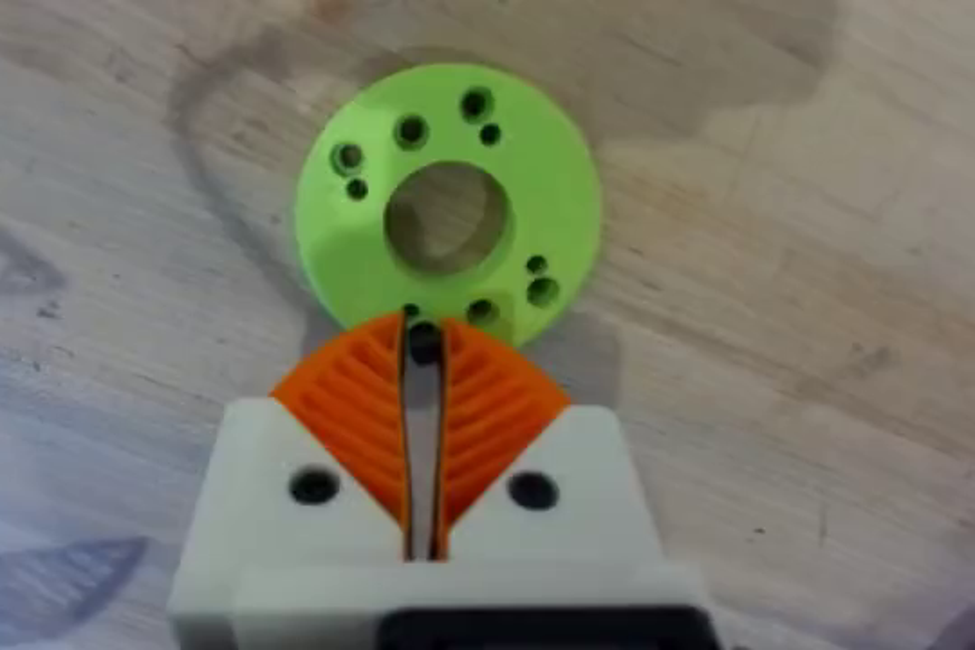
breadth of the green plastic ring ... 8.2 centimeters
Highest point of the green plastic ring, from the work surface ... 3.8 centimeters
